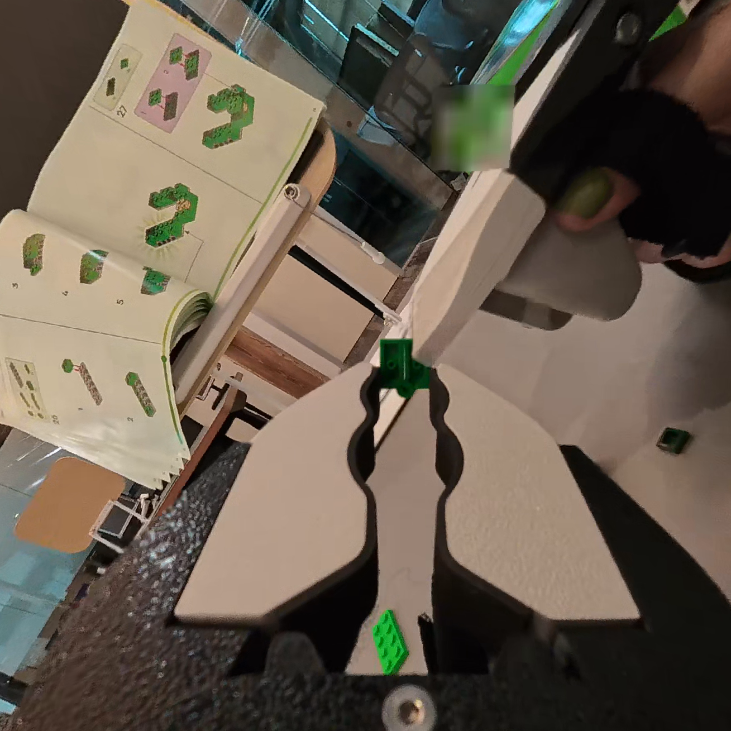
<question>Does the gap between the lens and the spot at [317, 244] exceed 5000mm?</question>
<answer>No</answer>
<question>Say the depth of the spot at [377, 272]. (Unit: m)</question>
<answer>3.94</answer>
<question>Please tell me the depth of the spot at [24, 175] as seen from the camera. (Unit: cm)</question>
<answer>41</answer>
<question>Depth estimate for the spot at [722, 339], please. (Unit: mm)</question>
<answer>153</answer>
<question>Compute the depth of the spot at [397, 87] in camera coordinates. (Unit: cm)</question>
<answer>354</answer>
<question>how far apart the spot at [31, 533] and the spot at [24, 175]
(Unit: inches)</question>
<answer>68</answer>
